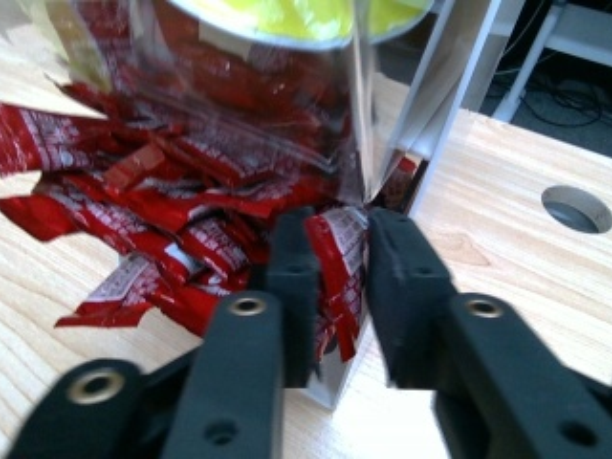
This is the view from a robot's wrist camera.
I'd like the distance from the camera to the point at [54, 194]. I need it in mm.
146 mm

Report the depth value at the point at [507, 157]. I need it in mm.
338 mm

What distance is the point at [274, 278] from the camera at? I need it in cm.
7.6 cm

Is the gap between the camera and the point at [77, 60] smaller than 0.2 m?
yes

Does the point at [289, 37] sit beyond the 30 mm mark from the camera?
yes

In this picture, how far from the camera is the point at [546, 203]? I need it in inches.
12.6 in

